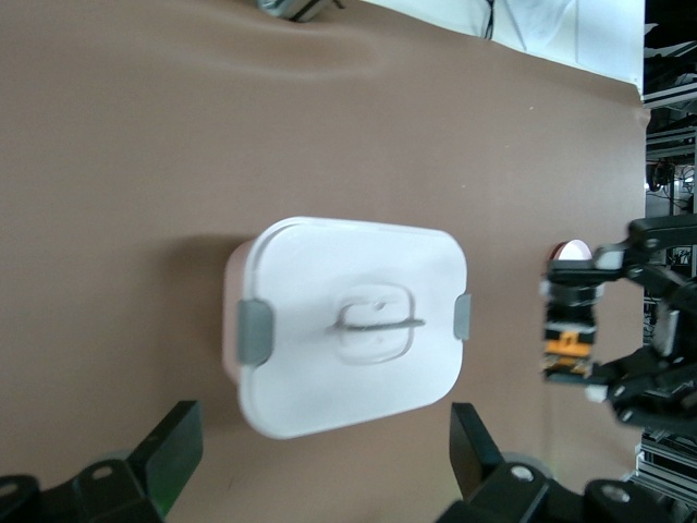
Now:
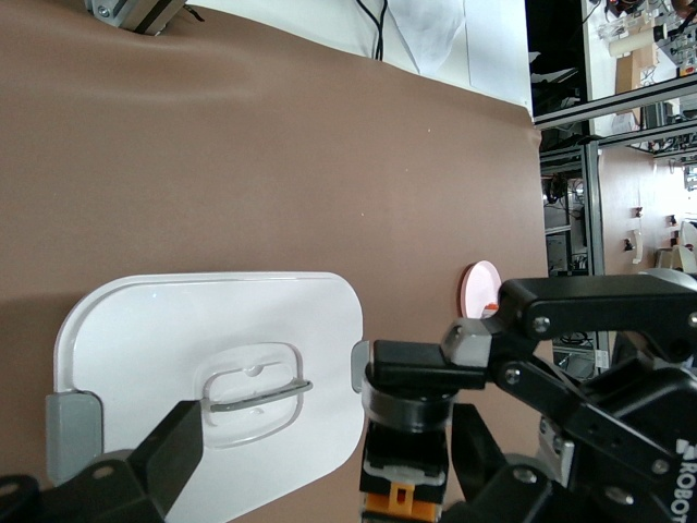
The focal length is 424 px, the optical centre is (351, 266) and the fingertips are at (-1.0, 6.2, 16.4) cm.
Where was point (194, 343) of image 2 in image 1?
[337, 276]
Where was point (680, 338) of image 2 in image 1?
out of view
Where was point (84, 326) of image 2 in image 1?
[266, 251]
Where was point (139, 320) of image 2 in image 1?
[301, 252]
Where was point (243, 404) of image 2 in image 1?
[372, 329]
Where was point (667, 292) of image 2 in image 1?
out of view
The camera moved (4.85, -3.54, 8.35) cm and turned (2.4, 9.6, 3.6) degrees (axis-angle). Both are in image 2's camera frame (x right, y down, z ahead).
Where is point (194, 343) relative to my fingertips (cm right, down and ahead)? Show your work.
Match in image 1: (337, 276)
Lens distortion: small
Corrected for the turn = (337, 276) rotated by (-2.4, -9.6, -3.6) degrees = (266, 297)
Disparity in x = 266 − 194 = 72 px
Pixels from centre = 266 − 351 = -85 px
Depth = (focal length × move right − pixels from centre × move ahead) ÷ disparity = (424 × 4.85 − (-85) × 8.35) ÷ 72 = (2056.4 − (-709.75)) ÷ 72 = 2766.15 ÷ 72 = 38.4 cm
Right of the camera ≈ -14.4 cm
Down from the camera ≈ 7.1 cm
From the fingertips = (right, down, depth) − fingertips = (-14.4, 7.1, 38.4) − (-1.0, 6.2, 16.4) = (-13.4, 0.9, 22.0) cm
Would the fingertips close on that exact spot? no
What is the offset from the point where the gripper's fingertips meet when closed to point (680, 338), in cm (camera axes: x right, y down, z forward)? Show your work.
Match in image 1: out of view, so can't triangulate
Depth by eye ≈ 16.9 cm
Right of the camera ≈ 13.3 cm
Down from the camera ≈ 2.9 cm
From the fingertips = (right, down, depth) − fingertips = (13.3, 2.9, 16.9) − (-1.0, 6.2, 16.4) = (14.3, -3.3, 0.5) cm
Would the fingertips close on that exact spot? no
